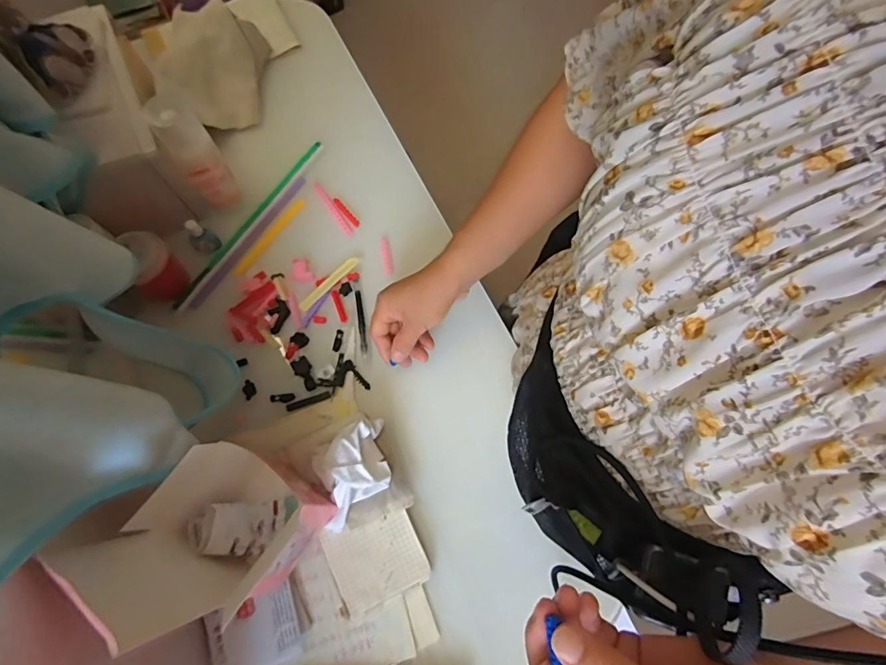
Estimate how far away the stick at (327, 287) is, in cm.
54.6
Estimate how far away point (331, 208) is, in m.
0.578
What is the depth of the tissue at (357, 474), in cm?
43.8
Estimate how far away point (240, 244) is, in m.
0.563
